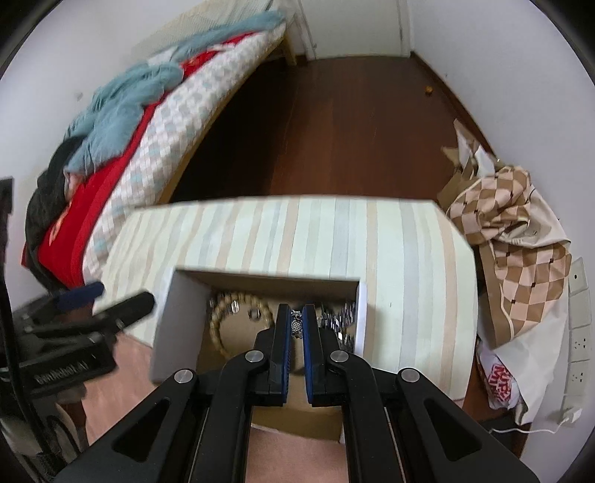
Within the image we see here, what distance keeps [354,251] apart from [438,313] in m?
0.110

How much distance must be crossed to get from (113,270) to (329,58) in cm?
216.6

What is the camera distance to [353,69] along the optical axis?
4.181ft

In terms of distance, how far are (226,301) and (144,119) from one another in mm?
652

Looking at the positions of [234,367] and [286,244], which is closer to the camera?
[234,367]

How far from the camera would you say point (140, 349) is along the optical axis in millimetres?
252

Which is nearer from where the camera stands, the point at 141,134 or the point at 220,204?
the point at 220,204

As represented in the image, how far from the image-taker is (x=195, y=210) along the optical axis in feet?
1.072

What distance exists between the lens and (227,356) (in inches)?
8.55

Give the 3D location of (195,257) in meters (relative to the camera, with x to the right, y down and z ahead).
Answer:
(-0.135, 0.007, 0.288)

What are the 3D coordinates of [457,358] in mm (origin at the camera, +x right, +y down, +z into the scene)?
(156, 103, 165)

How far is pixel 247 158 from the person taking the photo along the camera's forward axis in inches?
40.31

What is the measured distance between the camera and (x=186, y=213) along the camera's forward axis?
32.9cm

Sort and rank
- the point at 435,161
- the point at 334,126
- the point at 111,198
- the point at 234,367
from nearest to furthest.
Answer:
the point at 234,367, the point at 111,198, the point at 435,161, the point at 334,126

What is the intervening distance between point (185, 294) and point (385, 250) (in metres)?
0.213

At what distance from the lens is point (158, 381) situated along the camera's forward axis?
166mm

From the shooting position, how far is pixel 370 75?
118.6 cm
